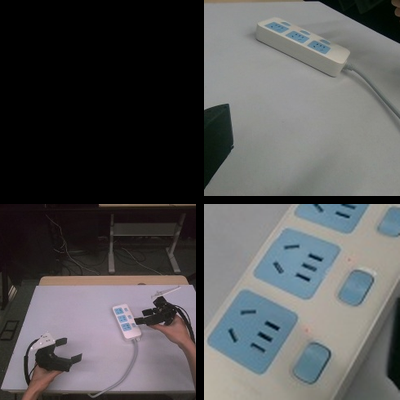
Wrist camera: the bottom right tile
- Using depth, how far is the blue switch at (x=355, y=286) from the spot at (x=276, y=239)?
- 4.9 cm.
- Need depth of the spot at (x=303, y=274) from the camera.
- 19.0 cm.
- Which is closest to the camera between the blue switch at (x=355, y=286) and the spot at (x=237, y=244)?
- The blue switch at (x=355, y=286).
